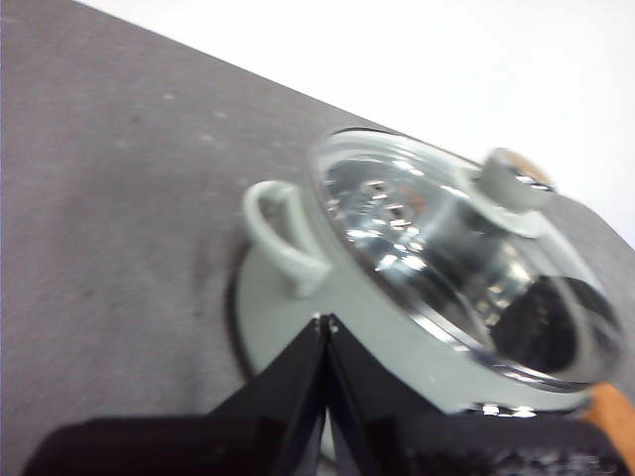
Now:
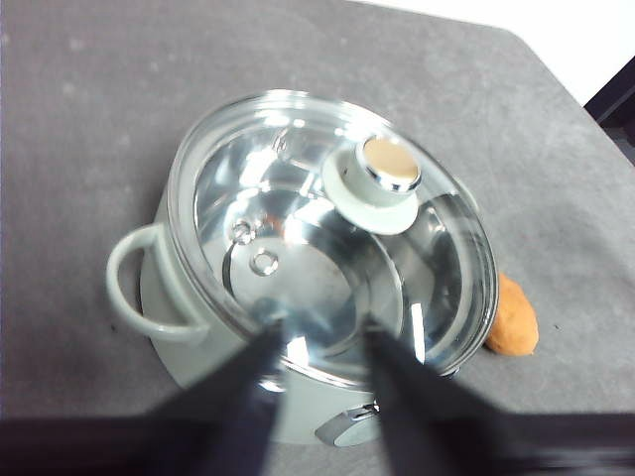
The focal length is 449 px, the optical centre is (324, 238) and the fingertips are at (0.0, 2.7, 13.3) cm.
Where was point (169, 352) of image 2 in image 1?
[257, 320]
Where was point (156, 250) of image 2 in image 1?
[287, 206]
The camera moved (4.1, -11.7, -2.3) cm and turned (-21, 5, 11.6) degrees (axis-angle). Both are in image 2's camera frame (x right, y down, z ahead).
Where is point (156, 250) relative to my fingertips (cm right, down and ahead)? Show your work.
Match in image 1: (287, 206)
Lens distortion: small
With the camera's turn undone = (287, 206) rotated by (21, -5, -11.6) degrees = (217, 41)
Disparity in y = 41 − 250 = -209 px
Pixels from centre = 41 − 238 = -197 px
Depth = (focal length × move down − pixels from centre × move ahead) ÷ disparity = (449 × (-11.7) − (-197) × (-2.3)) ÷ (-209) = (-5253.3 − 453.1) ÷ (-209) = -5706.4 ÷ (-209) = 27.3 cm
Right of the camera = (x − centre x) × depth ÷ focal length = (156 − 324) × 27.3 ÷ 449 = -10.2 cm
Down from the camera = (y − centre y) × depth ÷ focal length = (250 − 238) × 27.3 ÷ 449 = 0.7 cm
From the fingertips = (right, down, depth) − fingertips = (-10.2, 0.7, 27.3) − (0.0, 2.7, 13.3) = (-10.2, -2.0, 14.0) cm
If I closed now, would that point be between the fingertips? no
